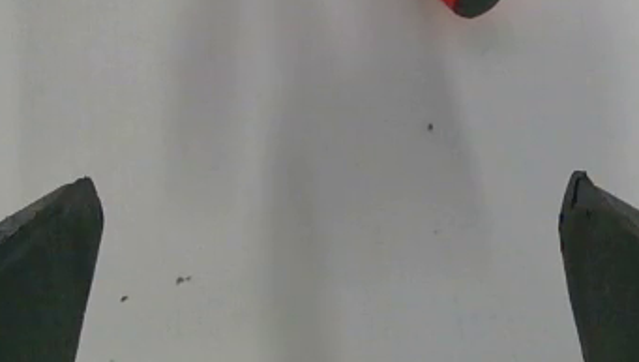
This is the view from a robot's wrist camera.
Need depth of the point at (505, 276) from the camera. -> Approximately 0.237 m.
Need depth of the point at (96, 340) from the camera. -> Approximately 0.241 m.
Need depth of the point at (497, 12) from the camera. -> Approximately 0.272 m.
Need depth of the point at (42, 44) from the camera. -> Approximately 0.285 m.
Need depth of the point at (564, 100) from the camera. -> Approximately 0.257 m.
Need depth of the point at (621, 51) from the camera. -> Approximately 0.261 m.
